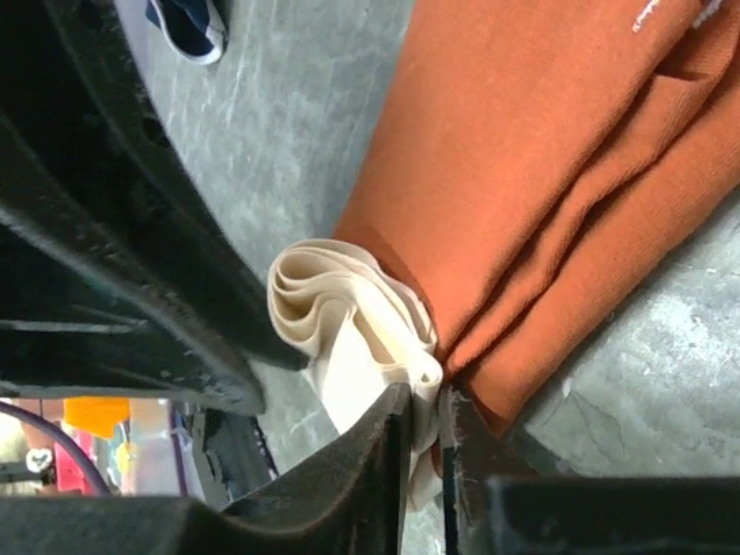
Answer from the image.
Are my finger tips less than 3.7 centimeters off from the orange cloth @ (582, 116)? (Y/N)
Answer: N
